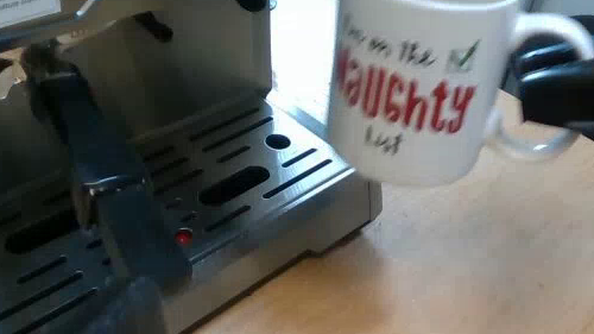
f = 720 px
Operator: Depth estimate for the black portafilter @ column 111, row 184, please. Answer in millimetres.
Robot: about 265 millimeters
